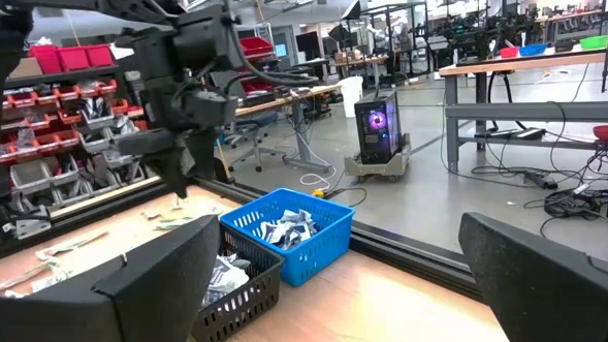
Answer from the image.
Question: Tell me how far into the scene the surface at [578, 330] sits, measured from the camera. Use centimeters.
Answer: Approx. 6.5 cm

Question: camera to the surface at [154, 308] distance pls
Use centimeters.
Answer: Approx. 7.1 cm

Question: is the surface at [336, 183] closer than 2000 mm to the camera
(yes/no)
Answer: No

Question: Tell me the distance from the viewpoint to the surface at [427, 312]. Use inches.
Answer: Approx. 12.2 in

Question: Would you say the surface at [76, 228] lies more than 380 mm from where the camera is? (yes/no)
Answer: Yes

